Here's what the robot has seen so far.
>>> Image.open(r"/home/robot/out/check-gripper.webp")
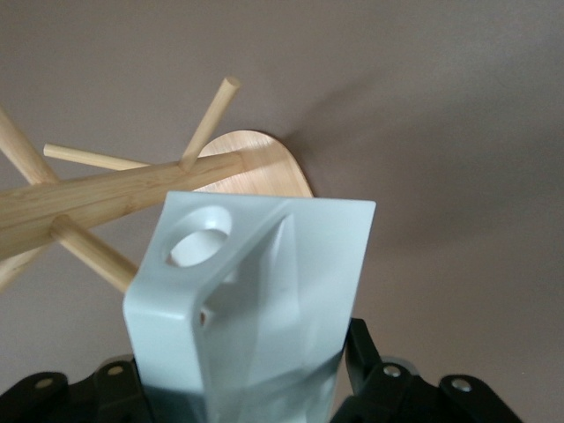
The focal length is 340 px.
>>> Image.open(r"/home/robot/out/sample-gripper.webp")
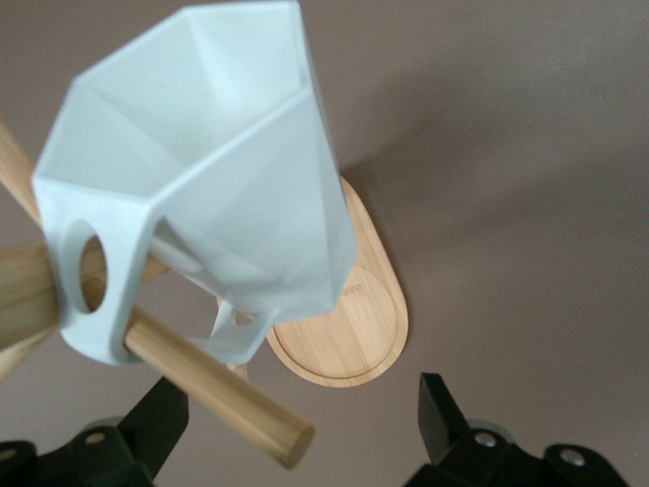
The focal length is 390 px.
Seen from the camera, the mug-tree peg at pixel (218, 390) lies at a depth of 86 mm.
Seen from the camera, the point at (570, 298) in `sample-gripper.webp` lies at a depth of 334 mm.
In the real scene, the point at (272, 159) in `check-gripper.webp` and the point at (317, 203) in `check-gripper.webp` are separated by 235 mm, point to point.
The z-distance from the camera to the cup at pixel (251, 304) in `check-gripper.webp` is 128 mm.
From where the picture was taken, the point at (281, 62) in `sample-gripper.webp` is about 112 mm away.
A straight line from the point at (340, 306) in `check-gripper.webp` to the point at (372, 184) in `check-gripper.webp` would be 239 mm long.
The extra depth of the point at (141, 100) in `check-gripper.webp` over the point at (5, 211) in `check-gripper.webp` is 266 mm.
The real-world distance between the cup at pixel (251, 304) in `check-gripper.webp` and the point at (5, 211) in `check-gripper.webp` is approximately 91 mm.
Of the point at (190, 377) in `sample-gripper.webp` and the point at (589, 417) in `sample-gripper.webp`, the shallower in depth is the point at (190, 377) in `sample-gripper.webp`.
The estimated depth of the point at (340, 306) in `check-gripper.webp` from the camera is 137 mm.
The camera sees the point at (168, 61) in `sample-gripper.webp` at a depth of 117 mm.
